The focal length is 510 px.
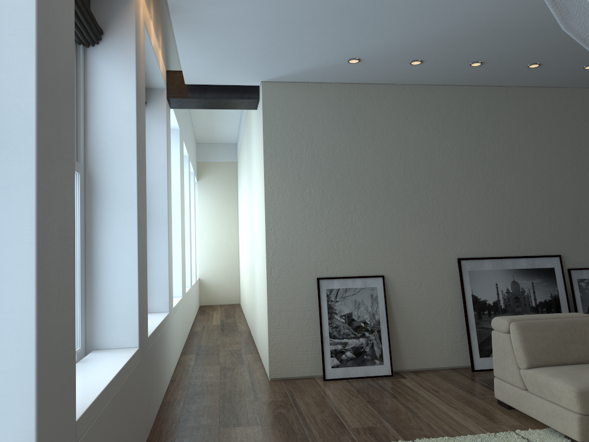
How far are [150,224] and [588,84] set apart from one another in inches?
196

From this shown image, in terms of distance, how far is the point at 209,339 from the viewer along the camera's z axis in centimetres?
745

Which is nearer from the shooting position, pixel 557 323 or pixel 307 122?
pixel 557 323

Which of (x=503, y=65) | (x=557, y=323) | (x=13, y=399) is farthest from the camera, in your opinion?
(x=503, y=65)

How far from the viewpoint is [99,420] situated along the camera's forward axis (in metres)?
2.17

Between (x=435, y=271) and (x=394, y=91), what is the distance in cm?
194

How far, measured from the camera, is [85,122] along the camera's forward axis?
3.30 metres

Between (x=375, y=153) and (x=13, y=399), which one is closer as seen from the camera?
(x=13, y=399)

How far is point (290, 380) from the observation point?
4.98m

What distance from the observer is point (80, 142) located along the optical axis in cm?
324

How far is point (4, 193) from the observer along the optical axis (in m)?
1.48

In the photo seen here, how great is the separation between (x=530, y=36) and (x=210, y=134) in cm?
834

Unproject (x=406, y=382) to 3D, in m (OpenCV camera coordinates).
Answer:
(1.06, 1.52, 4.79)

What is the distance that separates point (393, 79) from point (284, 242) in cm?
202

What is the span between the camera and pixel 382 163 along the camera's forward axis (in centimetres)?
533

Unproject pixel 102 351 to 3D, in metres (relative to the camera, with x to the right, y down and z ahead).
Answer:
(-1.20, 0.81, 3.17)

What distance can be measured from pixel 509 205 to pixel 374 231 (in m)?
1.54

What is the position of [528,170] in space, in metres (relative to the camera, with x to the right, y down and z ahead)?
(2.56, -0.55, 5.56)

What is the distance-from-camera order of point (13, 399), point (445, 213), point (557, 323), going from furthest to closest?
1. point (445, 213)
2. point (557, 323)
3. point (13, 399)

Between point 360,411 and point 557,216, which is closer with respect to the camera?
point 360,411

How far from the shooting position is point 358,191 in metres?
5.27

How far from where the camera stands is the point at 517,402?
3744 millimetres

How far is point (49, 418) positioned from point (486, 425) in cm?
305
